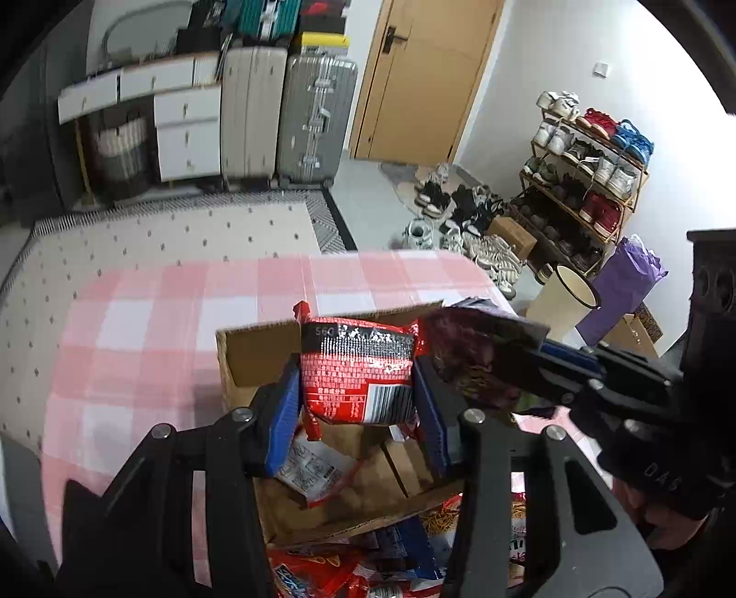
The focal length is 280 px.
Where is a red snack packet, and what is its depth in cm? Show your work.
Location: (357, 368)
Edge pixels: (301, 371), (412, 362)
Size in the image = √((412 − 301)² + (371 − 362)²) = 111 px
Real size ≈ 4.5 cm
Depth = focal length × real size ÷ size in the image = 280 × 4.5 ÷ 111 = 11.4 cm
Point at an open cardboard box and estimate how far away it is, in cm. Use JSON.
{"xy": [258, 354], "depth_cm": 21.1}
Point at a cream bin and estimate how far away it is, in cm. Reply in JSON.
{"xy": [566, 299], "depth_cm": 86.1}
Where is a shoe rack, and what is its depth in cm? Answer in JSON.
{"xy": [584, 170], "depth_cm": 96.2}
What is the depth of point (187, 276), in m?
0.343
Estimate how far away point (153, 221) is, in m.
1.063
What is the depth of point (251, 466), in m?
0.062
